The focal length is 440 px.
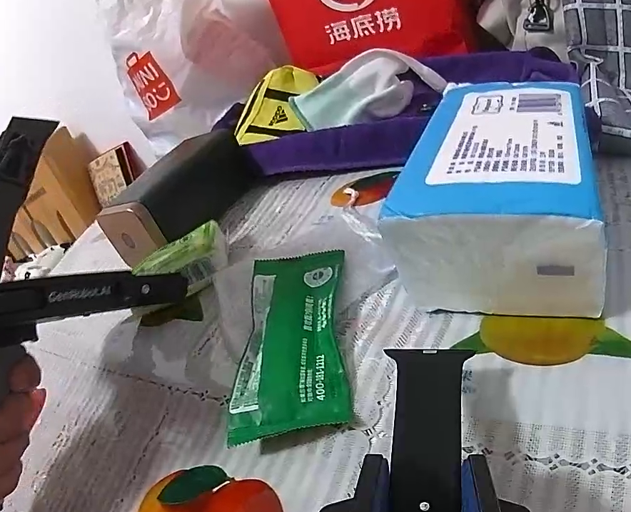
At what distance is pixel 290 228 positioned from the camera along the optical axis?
0.318 metres

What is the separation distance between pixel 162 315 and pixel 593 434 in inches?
10.71

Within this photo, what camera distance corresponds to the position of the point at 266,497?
0.511 ft

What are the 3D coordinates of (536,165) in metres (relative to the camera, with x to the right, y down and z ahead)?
(0.088, -0.041, 0.164)

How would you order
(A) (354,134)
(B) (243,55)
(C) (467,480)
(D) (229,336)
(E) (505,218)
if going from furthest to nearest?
(B) (243,55) → (A) (354,134) → (D) (229,336) → (E) (505,218) → (C) (467,480)

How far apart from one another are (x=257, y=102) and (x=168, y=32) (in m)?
0.192

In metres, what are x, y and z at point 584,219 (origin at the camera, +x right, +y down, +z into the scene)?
(0.092, -0.017, 0.135)

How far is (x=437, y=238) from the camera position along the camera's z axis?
0.555 ft

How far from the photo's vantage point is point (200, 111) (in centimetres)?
57.6

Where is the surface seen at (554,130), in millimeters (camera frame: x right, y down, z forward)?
(109, -66, 184)

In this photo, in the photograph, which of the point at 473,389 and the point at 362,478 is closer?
the point at 362,478

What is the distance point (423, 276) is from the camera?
0.186 m

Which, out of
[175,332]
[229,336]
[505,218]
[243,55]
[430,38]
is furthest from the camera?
[243,55]

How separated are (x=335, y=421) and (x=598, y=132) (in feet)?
0.805

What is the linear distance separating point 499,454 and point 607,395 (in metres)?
0.048

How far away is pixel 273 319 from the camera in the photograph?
220mm

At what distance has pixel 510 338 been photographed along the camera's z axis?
169 millimetres

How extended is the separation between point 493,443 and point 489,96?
19.9cm

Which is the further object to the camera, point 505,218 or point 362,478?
point 505,218

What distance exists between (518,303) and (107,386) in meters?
0.253

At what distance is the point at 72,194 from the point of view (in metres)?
1.007

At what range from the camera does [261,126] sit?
448mm

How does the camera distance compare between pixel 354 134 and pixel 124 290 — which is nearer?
pixel 124 290
